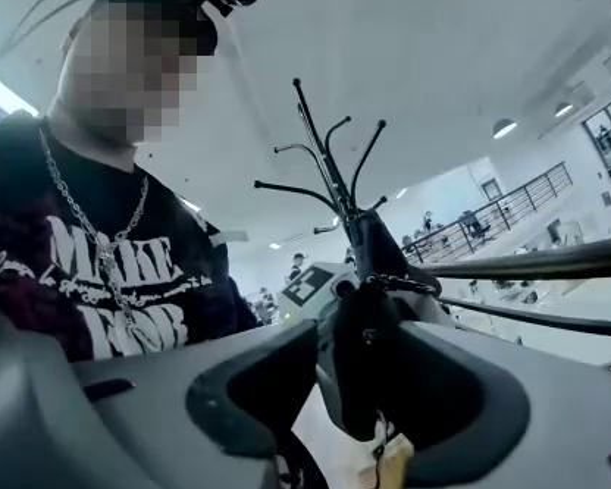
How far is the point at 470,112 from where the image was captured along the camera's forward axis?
10.573ft

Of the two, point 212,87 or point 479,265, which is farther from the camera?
point 212,87

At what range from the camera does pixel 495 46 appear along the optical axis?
1.797 m

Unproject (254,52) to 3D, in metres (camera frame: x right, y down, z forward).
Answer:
(-0.669, -2.062, 1.940)

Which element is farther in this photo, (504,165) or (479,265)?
(504,165)

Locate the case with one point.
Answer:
(353, 353)

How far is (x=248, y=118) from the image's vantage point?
2.800 metres

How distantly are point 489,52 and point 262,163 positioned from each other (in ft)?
14.298

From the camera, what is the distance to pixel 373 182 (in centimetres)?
500.7

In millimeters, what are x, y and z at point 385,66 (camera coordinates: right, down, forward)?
(1001, -2447, 2322)

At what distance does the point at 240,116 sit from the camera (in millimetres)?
2749

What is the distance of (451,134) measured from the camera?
3806mm

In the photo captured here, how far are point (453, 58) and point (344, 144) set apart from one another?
235.5cm

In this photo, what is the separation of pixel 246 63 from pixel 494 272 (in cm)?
293.1

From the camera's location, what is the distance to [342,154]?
12.854 feet

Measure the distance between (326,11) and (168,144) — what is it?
271.5cm

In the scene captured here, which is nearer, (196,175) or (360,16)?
(360,16)

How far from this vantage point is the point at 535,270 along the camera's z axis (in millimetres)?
405
